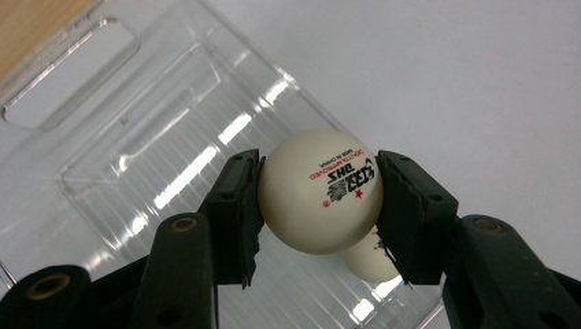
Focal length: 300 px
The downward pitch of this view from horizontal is 83°.
